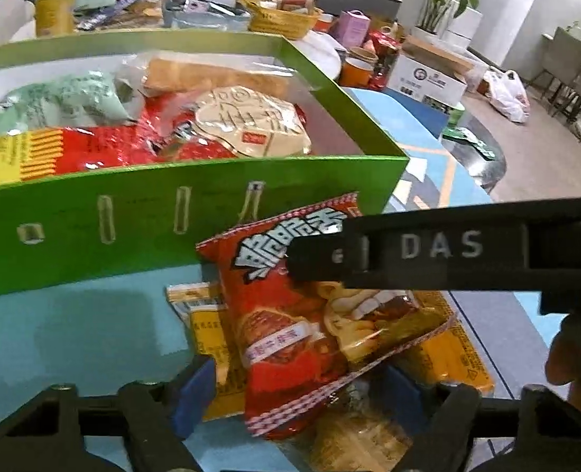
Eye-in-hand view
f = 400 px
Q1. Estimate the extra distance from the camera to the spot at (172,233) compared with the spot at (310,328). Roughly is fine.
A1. 4 centimeters

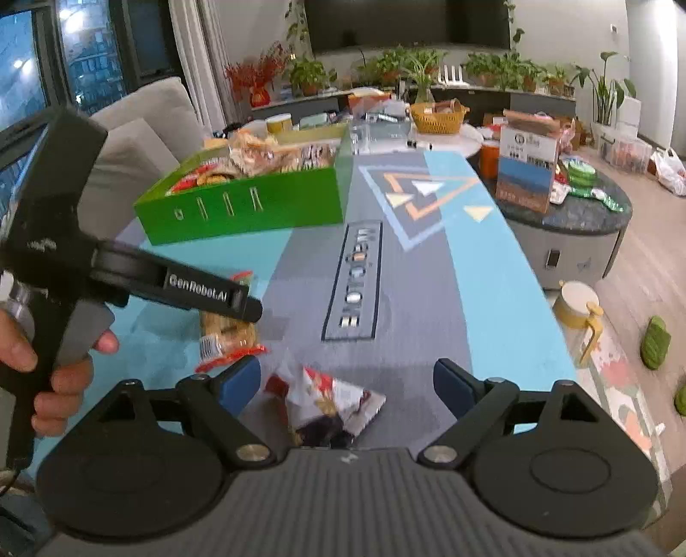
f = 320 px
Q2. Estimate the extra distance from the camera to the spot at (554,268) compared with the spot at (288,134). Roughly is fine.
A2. 21 centimeters

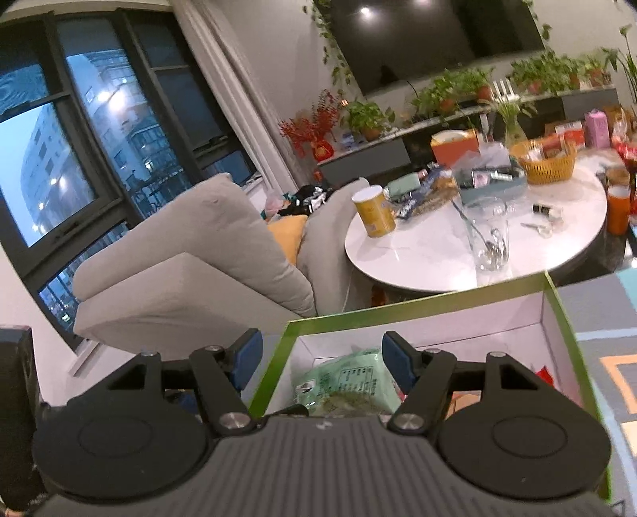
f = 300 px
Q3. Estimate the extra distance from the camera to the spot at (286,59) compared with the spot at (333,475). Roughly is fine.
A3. 191 centimeters

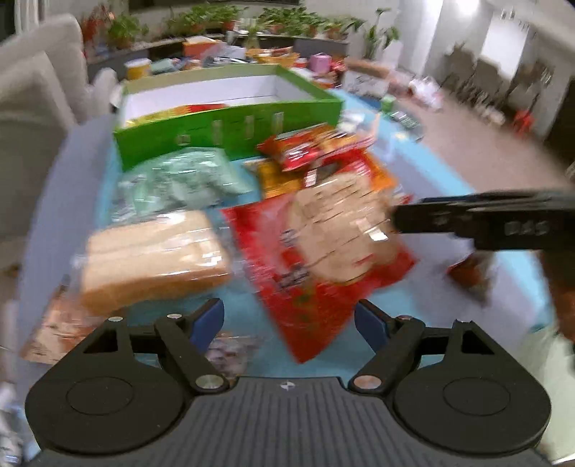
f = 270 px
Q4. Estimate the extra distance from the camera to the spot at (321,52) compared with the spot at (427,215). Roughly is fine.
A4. 212 centimeters

